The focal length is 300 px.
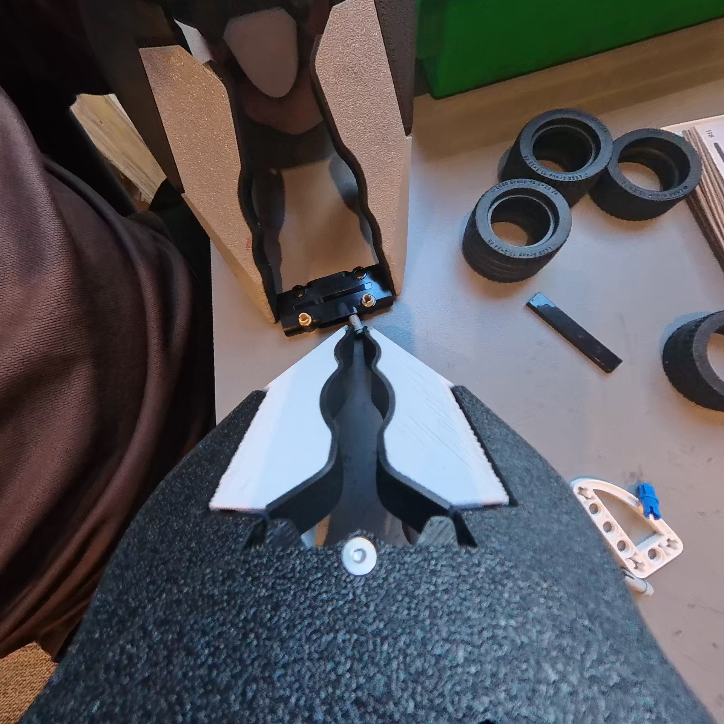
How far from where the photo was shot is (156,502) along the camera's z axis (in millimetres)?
64

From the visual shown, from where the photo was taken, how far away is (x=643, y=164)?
0.161m

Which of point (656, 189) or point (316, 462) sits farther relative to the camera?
point (656, 189)

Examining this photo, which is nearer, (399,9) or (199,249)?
(399,9)

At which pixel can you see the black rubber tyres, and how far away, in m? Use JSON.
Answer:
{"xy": [517, 235], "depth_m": 0.158}

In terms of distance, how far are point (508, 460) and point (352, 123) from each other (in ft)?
0.405

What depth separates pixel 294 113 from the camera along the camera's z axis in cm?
14.7

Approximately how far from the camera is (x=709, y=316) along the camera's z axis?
0.129 meters

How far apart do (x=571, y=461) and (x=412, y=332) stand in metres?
0.091

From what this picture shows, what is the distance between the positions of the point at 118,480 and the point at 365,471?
148mm

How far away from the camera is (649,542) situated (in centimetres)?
12.2

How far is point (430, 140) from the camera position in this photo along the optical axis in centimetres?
17.6

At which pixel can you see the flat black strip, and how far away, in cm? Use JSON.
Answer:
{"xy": [573, 333], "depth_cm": 14.3}

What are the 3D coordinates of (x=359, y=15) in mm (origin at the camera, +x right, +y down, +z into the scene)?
(-1, -112, 98)

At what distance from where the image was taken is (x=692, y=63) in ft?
0.563

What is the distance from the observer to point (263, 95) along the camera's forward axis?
0.137 meters

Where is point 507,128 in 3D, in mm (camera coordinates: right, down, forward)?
(83, -133, 173)

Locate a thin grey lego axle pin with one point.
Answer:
[354,322]

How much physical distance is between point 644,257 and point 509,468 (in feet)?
0.499
